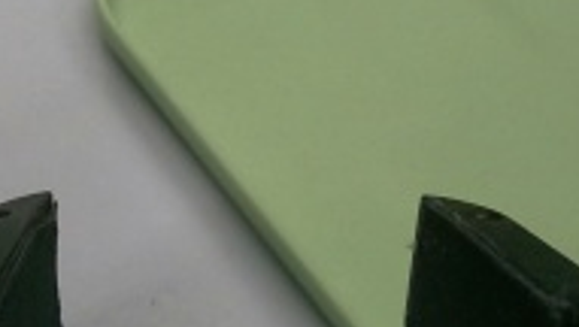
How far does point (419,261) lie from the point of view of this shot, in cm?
10.5
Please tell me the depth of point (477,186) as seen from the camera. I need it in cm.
21.4
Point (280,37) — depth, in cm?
22.5
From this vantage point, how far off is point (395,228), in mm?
195
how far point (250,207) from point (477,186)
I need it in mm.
75
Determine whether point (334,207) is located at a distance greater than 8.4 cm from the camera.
Yes.
